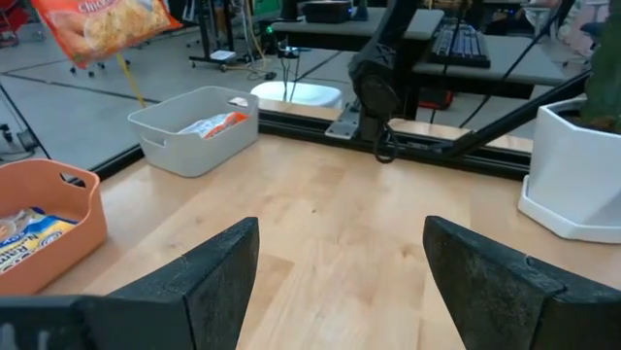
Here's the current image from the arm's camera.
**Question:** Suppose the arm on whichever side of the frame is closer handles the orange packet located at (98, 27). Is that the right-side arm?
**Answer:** No

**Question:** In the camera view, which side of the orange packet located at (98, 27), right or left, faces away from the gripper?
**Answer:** Left

